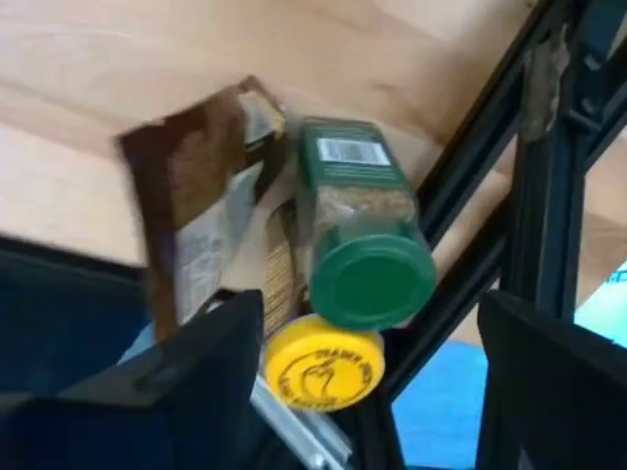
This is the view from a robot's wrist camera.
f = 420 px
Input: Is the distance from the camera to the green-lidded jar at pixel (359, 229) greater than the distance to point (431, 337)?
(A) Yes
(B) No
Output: B
